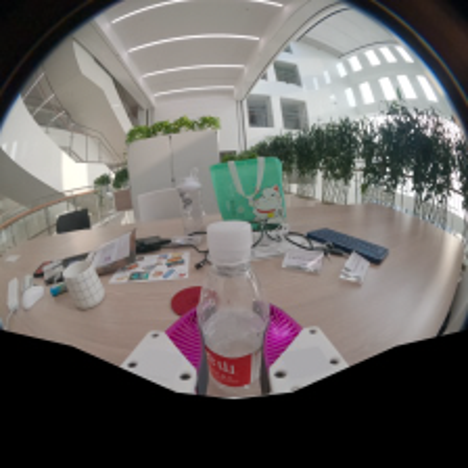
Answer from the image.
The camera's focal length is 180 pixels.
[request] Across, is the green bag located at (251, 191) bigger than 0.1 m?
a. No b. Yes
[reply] b. Yes
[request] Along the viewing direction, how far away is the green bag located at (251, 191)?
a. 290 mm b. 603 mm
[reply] b. 603 mm
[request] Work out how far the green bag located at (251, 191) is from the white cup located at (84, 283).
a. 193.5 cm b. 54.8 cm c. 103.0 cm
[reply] b. 54.8 cm
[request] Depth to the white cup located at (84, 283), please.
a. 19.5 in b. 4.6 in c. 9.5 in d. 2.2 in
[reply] c. 9.5 in
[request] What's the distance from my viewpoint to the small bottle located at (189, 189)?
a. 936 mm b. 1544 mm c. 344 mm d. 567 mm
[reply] d. 567 mm
